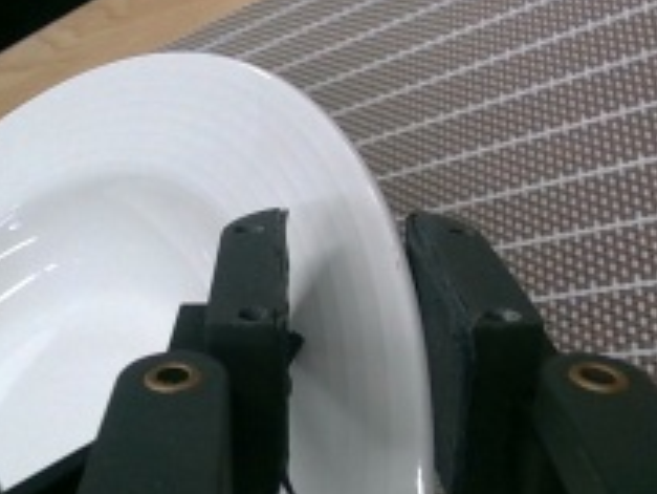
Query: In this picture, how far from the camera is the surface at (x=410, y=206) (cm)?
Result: 16.4
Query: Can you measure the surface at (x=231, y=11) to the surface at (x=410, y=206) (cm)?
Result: 12.5
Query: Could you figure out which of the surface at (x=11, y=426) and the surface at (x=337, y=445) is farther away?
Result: surface at (x=11, y=426)
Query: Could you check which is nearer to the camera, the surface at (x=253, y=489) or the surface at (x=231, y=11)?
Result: surface at (x=253, y=489)
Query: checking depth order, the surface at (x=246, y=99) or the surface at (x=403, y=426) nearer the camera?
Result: surface at (x=403, y=426)
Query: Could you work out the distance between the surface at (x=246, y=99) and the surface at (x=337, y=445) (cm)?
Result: 7.4
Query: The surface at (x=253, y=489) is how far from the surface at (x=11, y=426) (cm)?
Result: 13.7
